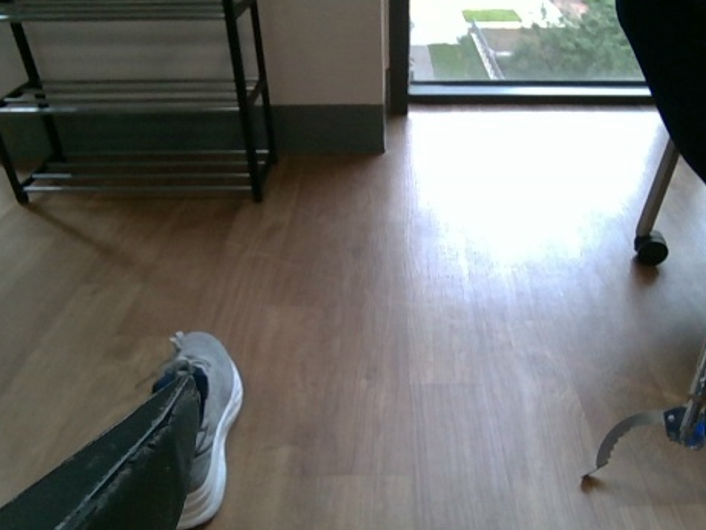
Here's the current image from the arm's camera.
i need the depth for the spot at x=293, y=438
74.4 centimetres
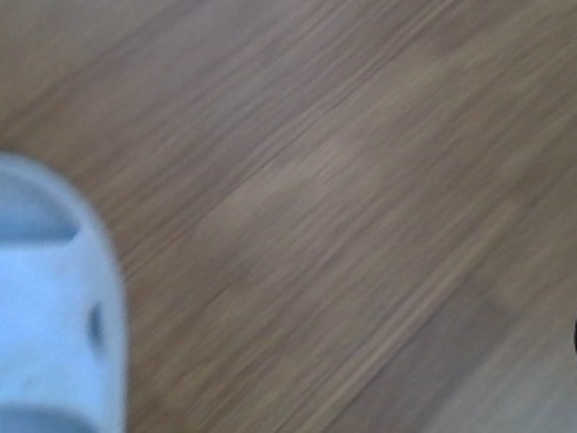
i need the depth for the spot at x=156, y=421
33.9 centimetres
